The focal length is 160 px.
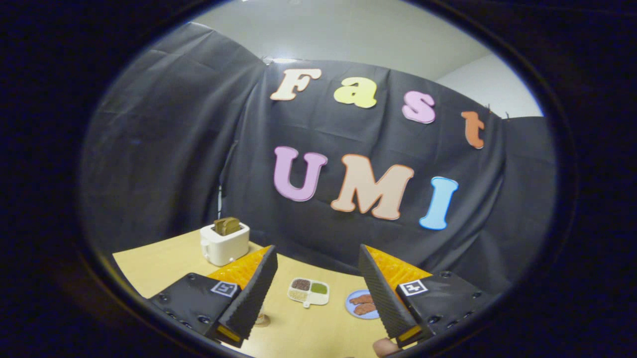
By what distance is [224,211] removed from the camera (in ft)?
3.456

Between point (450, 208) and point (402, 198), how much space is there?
29.5 centimetres

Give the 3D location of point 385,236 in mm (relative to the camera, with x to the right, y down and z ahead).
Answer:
(324, 300, 753)

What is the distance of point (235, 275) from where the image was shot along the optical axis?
0.081m

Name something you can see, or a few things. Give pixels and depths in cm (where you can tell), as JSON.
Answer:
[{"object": "plate", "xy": [360, 294], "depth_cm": 52.2}, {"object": "table", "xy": [298, 333]}, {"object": "booth wall", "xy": [169, 149]}, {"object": "divided tray", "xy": [308, 292], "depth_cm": 49.9}, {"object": "bread slices", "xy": [227, 225], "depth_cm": 59.5}]

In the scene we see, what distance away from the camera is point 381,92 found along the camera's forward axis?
2.372 feet

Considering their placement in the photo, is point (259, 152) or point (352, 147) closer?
point (352, 147)

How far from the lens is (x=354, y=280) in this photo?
0.643 meters

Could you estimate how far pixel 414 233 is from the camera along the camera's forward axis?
0.709 metres

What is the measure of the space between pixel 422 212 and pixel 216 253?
0.976m

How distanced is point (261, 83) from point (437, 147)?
1.241 meters

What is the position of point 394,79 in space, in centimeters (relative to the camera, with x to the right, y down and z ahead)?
(43.2, -72.9, 70.0)

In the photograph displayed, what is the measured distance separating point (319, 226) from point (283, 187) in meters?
0.327

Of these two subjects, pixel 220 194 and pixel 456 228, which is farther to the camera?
pixel 220 194

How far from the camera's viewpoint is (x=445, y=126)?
652 mm

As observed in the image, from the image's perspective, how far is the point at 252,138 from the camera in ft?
3.103

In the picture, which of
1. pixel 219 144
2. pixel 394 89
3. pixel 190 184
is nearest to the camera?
pixel 394 89

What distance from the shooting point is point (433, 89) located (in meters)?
0.642
